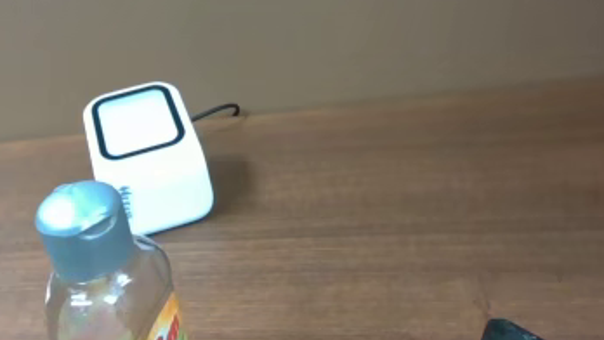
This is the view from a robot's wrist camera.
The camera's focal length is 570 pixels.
Operator: I'd like the distance from the camera to the point at [368, 285].
A. 0.197 metres
B. 0.052 metres
C. 0.102 metres
D. 0.383 metres
Robot: D.
Operator: Find the distance between the point at [354, 19] and the camera.
A. 1.145 metres
B. 0.575 metres
C. 0.289 metres
Robot: B.
Operator: At what distance from the camera does the point at [521, 186] appear?
A. 0.462 metres
B. 0.273 metres
C. 0.784 metres
D. 0.161 metres
Robot: A.
Operator: Range to the point at [223, 25]?
A. 0.200 metres
B. 0.980 metres
C. 0.578 metres
D. 0.340 metres
Robot: C.
Operator: Work out how far the point at [368, 285] is from the point at [223, 25].
A. 0.154 metres
B. 0.679 metres
C. 0.323 metres
D. 0.073 metres
Robot: C.
Operator: Is the point at [273, 106] out past 0.28 metres from the camera?
A. No
B. Yes
Robot: B.
Operator: Please tell me the depth of the point at [559, 103] as seen from the camera.
A. 1.412 metres
B. 0.898 metres
C. 0.364 metres
D. 0.572 metres
Robot: D.
Operator: What's the spatial distance between the point at [273, 106] and the point at [505, 47]?
A. 0.117 metres
B. 0.240 metres
Robot: B.
